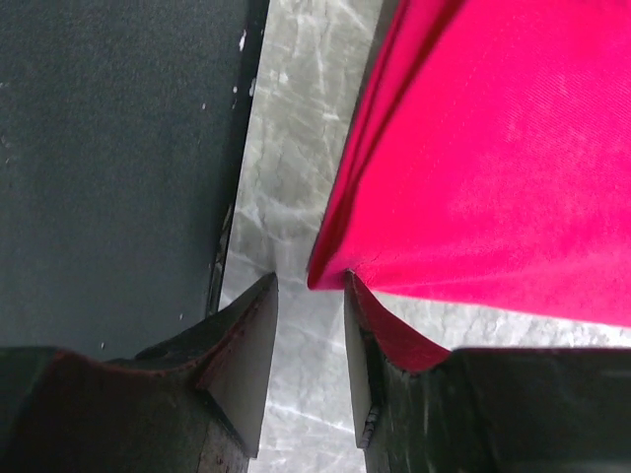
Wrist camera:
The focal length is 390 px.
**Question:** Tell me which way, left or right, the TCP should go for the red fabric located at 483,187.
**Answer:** right

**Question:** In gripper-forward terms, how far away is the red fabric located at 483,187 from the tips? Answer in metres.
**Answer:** 0.018 metres

